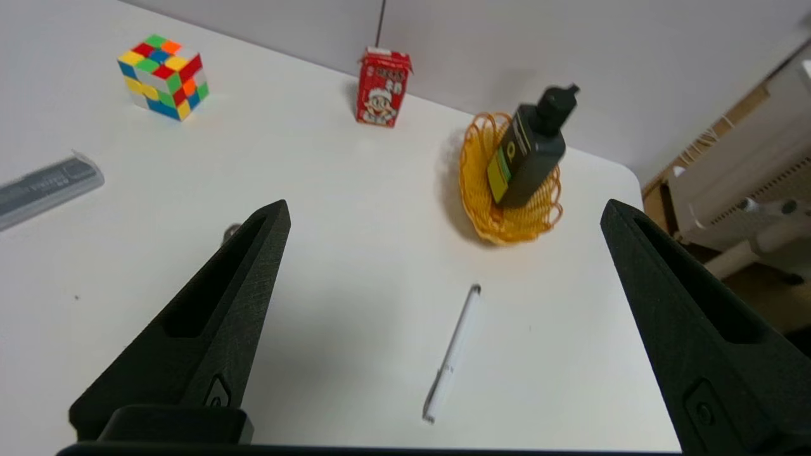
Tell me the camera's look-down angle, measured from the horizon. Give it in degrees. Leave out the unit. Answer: 54
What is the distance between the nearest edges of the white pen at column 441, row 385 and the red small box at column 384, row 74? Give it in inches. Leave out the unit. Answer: 8.9
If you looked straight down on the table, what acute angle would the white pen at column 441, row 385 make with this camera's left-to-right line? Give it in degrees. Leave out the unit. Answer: 66
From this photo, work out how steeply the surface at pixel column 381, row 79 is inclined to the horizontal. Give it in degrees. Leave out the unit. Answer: 89
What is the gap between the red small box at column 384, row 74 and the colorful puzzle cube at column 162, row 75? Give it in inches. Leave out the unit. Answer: 6.7
